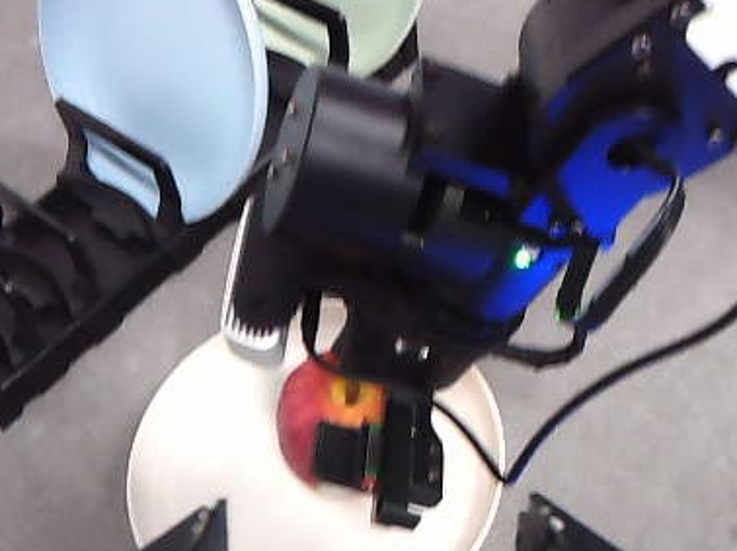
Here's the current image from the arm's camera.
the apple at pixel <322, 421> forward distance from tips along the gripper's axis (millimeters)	279
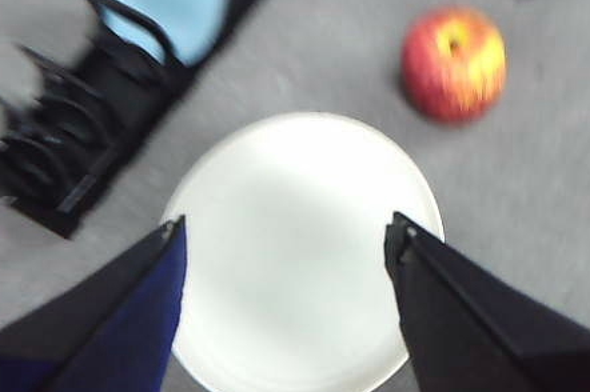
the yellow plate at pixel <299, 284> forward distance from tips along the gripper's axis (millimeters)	233
